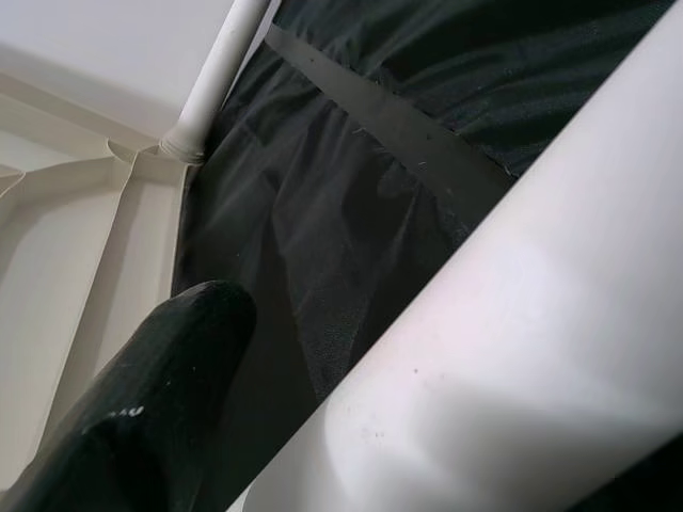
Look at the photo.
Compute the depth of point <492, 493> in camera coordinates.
6.4 cm.
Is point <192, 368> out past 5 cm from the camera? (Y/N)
Y.
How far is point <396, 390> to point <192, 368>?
3.3 cm.
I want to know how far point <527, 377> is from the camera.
6.2 cm.
